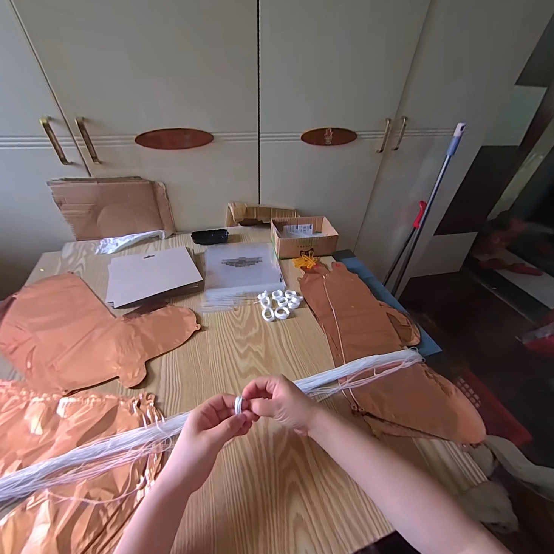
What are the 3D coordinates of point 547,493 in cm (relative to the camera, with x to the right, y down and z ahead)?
(62.3, 49.9, 55.7)

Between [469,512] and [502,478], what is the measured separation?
0.399 ft

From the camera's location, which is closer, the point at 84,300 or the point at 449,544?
the point at 449,544

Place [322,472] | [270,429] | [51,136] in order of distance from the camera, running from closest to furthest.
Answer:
[322,472] → [270,429] → [51,136]

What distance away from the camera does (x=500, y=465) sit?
2.001 ft

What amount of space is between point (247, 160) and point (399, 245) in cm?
95.1

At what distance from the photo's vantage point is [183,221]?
807 mm

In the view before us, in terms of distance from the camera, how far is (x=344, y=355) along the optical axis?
0.494 meters

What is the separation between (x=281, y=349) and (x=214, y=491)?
9.53 inches

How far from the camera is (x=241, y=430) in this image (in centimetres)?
32.3

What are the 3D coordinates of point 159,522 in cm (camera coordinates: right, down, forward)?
(-12.3, 25.8, 25.3)

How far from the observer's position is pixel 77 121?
56.9cm

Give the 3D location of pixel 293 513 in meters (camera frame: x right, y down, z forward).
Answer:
(0.022, 0.309, 0.316)

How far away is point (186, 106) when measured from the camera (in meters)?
0.638

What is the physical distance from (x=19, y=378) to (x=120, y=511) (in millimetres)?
312

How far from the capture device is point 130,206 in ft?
2.426

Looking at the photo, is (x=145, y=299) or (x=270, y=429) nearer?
(x=270, y=429)

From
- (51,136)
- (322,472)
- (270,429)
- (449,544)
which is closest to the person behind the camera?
(449,544)

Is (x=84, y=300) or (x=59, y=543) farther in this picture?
(x=84, y=300)

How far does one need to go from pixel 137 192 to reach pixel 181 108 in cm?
26.5

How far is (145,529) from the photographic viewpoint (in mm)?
244

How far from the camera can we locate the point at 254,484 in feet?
1.102

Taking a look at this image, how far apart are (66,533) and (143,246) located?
0.624 m
